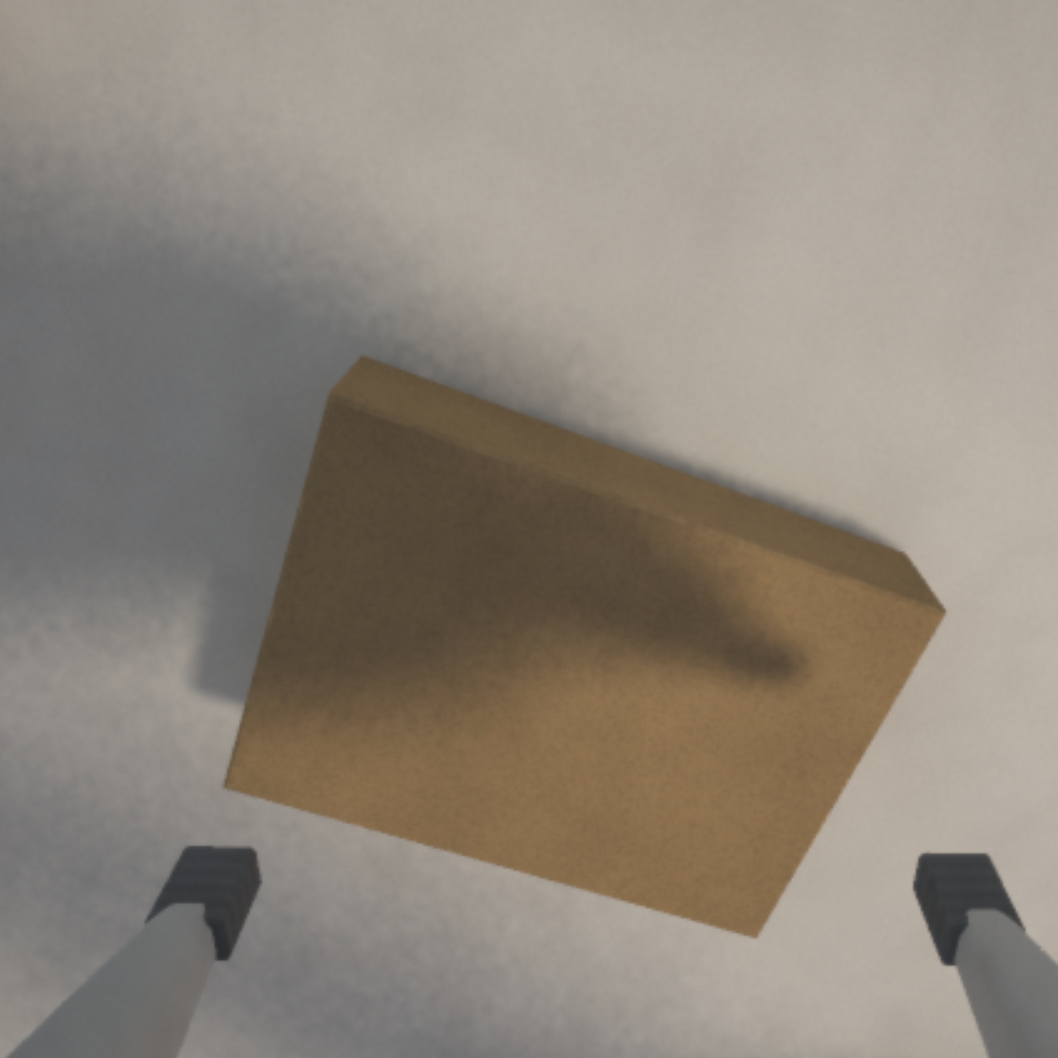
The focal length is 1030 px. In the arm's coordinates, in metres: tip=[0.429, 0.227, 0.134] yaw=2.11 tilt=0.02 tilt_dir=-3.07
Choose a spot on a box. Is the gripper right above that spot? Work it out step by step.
Box: at (567, 655)
Where the gripper would land: (588, 712)
Gap right in the image ~ -0.004 m
Gap up in the image ~ 0.011 m
Image right, in the arm's axes = (cos(yaw), sin(yaw)) = (cos(2.11), sin(2.11)) = (-0.513, 0.858)
Image up, in the arm's axes = (-sin(yaw), cos(yaw)) = (-0.858, -0.513)
Move = gap right * image right + gap up * image up = -0.004 * (-0.513, 0.858) + 0.011 * (-0.858, -0.513) = (-0.007, -0.009) m
Target = tip + move = (0.429, 0.227) + (-0.007, -0.009) = (0.422, 0.218) m
Length of the move = sqrt((-0.007)**2 + (-0.009)**2) = 0.011 m
Lined up (within 0.02 m)? 0.011 < 0.02, so yes
